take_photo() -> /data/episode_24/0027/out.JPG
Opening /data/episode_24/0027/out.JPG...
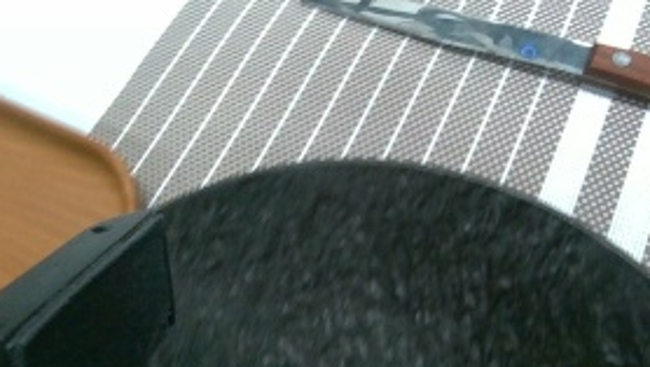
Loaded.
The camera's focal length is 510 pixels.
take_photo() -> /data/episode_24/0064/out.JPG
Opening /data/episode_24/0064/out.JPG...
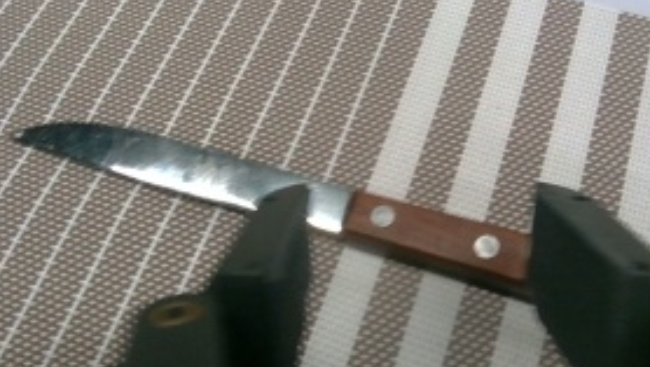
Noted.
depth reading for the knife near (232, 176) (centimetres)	14.9
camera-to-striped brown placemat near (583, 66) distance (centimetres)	15.0
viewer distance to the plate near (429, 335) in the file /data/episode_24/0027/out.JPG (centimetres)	12.8
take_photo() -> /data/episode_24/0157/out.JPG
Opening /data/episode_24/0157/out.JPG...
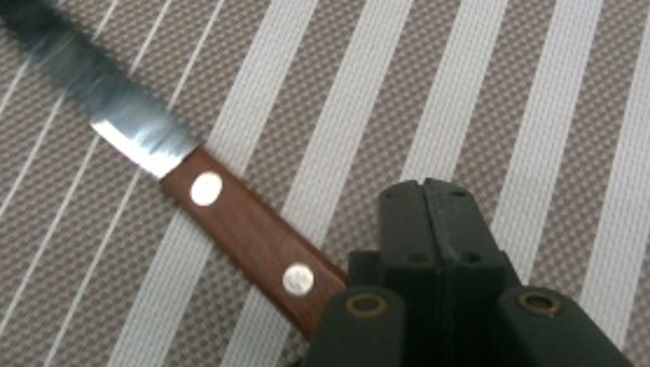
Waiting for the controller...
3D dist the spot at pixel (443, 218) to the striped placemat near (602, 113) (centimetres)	6.0
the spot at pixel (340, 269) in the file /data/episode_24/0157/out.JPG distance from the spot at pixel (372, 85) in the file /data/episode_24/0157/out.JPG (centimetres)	4.7
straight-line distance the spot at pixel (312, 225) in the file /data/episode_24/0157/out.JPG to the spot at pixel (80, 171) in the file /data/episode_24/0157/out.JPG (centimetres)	5.6
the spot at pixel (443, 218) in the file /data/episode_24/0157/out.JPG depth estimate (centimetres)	8.4
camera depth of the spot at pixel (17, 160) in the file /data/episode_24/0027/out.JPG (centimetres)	18.6
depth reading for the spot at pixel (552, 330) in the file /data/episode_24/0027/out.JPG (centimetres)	12.1
